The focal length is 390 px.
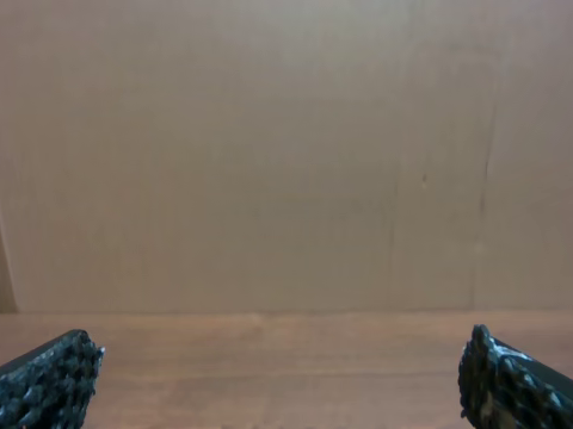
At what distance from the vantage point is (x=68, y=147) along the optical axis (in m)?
0.621

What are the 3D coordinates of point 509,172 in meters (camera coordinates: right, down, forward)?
(0.356, -0.068, 0.618)

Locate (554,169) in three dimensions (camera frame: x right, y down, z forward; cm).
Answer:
(42.7, -7.1, 61.5)

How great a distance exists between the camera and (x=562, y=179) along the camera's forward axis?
0.619m

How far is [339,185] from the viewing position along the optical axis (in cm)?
62.9

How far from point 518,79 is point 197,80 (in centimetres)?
48.5

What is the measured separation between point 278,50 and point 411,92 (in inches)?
8.25

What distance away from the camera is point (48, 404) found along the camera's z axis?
0.258 feet

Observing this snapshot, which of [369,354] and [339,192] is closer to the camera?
[369,354]

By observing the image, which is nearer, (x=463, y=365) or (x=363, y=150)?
(x=463, y=365)

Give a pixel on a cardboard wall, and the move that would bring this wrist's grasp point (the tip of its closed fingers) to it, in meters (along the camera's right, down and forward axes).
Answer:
[260,156], offset (-0.039, -0.126, 0.524)

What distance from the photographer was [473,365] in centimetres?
9.4

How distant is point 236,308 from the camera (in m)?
0.690

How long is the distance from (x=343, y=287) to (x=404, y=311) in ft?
0.383

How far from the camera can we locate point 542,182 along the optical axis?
0.621 metres

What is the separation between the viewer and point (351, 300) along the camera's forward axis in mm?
681

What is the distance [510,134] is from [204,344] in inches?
22.68

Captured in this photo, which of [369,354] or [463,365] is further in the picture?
[369,354]
